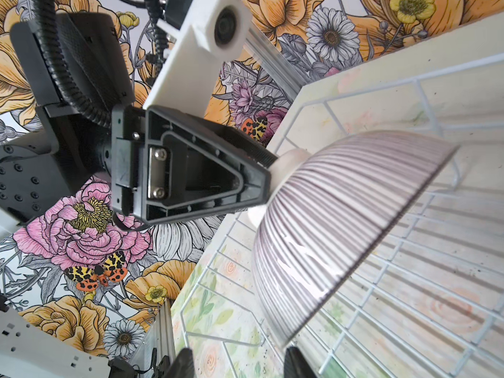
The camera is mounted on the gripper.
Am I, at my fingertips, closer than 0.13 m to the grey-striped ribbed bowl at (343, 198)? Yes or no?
yes
